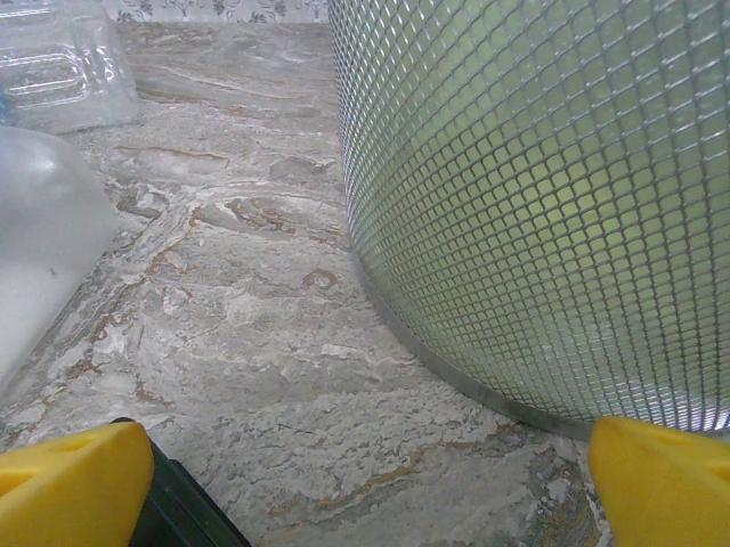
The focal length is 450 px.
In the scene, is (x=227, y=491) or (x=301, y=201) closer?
(x=227, y=491)

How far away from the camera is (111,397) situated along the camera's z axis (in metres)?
0.162

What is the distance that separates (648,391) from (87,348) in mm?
195

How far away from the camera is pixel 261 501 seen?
0.141 meters

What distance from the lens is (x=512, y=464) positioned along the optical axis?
150mm

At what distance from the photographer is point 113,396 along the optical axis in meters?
0.162

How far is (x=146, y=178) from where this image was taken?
0.237 m

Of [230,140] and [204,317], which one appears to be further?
[230,140]

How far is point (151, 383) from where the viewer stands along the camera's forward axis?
16.5 centimetres

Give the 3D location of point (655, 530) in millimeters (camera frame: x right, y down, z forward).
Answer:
(49, 44, 75)

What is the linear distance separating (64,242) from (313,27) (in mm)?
260

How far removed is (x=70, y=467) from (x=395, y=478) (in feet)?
0.334

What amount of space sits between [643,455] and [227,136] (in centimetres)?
25.3

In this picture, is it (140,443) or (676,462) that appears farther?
(140,443)

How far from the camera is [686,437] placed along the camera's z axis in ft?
0.262

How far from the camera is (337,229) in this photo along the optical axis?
21.6cm

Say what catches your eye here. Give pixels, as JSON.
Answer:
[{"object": "round pale-green mesh-walled bin", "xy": [536, 194]}]

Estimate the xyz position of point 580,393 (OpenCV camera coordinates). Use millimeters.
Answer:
(64, 36, 133)
